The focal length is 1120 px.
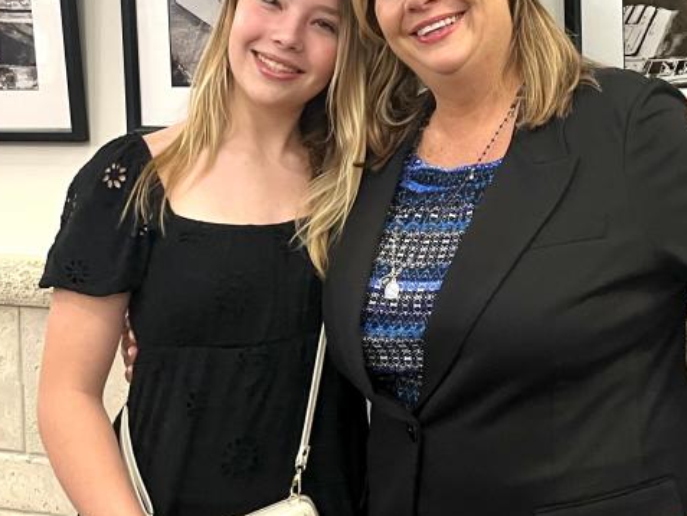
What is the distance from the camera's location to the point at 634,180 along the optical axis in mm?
1358

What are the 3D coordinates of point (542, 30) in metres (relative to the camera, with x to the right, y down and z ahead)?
(0.27, -0.31, 1.50)

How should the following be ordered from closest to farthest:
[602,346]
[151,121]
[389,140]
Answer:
[602,346] < [389,140] < [151,121]

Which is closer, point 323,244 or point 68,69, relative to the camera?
point 323,244

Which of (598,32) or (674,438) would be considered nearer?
(674,438)

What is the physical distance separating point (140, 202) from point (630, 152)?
67 centimetres

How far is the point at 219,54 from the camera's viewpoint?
1643mm

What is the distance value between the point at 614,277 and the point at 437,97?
382 millimetres

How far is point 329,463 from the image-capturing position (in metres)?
1.64

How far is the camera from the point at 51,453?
5.31 ft

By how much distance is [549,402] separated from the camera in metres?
1.38

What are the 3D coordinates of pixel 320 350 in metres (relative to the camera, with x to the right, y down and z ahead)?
(-0.03, 0.13, 1.62)

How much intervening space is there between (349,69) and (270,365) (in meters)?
0.44

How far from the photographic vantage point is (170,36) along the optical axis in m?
2.14

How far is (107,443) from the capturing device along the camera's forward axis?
1.60m

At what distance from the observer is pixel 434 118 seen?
5.29 feet

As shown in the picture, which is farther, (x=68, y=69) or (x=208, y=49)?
(x=68, y=69)

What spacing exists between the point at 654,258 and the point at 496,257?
0.19 meters

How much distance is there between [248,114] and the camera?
5.45 feet

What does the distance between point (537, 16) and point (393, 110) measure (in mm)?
279

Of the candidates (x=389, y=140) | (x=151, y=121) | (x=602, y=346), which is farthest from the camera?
(x=151, y=121)

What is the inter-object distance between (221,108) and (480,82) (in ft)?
1.29

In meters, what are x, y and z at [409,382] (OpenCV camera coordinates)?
(0.09, 0.17, 1.50)
